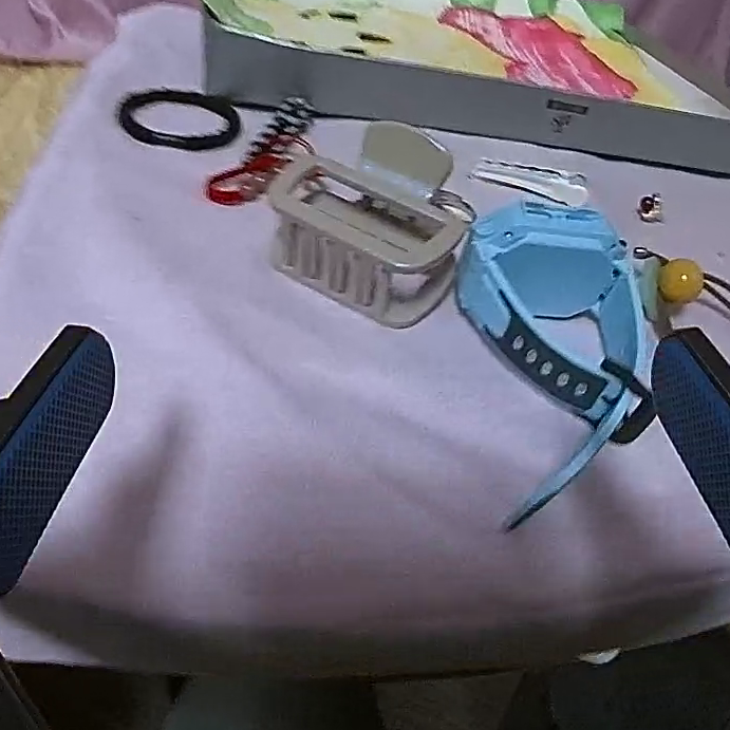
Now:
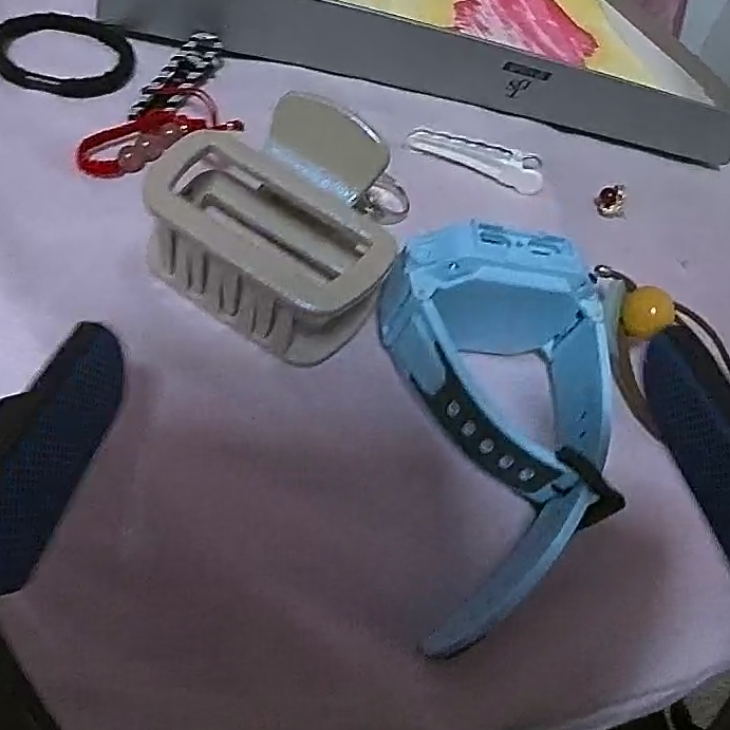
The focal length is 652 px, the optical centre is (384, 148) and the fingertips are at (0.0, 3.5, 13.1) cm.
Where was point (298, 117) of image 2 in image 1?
[381, 138]
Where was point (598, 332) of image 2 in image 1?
[631, 284]
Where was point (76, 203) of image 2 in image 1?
[210, 218]
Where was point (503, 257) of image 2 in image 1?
[546, 225]
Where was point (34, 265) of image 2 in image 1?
[184, 258]
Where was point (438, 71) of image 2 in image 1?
[492, 114]
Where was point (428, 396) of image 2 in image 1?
[497, 339]
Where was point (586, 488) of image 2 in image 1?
[630, 393]
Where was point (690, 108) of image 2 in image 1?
[719, 126]
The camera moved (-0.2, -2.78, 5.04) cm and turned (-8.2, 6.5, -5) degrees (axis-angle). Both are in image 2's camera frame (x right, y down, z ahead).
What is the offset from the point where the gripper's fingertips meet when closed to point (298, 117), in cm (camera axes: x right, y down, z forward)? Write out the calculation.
In image 1: (381, 138)
Lens distortion: small
Without the rotation = (381, 138) rotated by (8.2, -6.5, 5) degrees = (311, 40)
Disparity in y = 40 - 117 = -77 px
Pixels from centre = 40 - 148 = -108 px
Depth = (focal length * move down - pixels from centre * move ahead) / disparity = (652 * (-2.78) - (-108) * 5.04) / (-77) = (-1812.56 - (-544.32)) / (-77) = -1268.24 / (-77) = 16.5 cm
Right of the camera = (x - centre x) * depth / focal length = (298 - 384) * 16.5 / 652 = -2.2 cm
Down from the camera = (y - centre y) * depth / focal length = (117 - 148) * 16.5 / 652 = -0.8 cm
Offset = (right, down, depth) - fingertips = (-2.2, -0.8, 16.5) - (0.0, 3.5, 13.1) = (-2.2, -4.3, 3.4) cm
Is that point where the fingertips would close? no
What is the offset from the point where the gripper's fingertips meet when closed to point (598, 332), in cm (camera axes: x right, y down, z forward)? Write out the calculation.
In image 1: (631, 284)
Lens distortion: significant, but it mostly cancels in the depth
Without the rotation = (631, 284) rotated by (8.2, -6.5, 5) degrees = (537, 203)
Disparity in y = 203 - 332 = -129 px
Pixels from centre = 203 - 148 = 55 px
Depth = (focal length * move down - pixels from centre * move ahead) / disparity = (652 * (-2.78) - 55 * 5.04) / (-129) = (-1812.56 - 277.2) / (-129) = -2089.76 / (-129) = 16.2 cm
Right of the camera ~ 5.7 cm
Down from the camera ~ 4.9 cm
Offset = (right, down, depth) - fingertips = (5.7, 4.9, 16.2) - (0.0, 3.5, 13.1) = (5.7, 1.4, 3.1) cm
Is that point where the fingertips would close? no
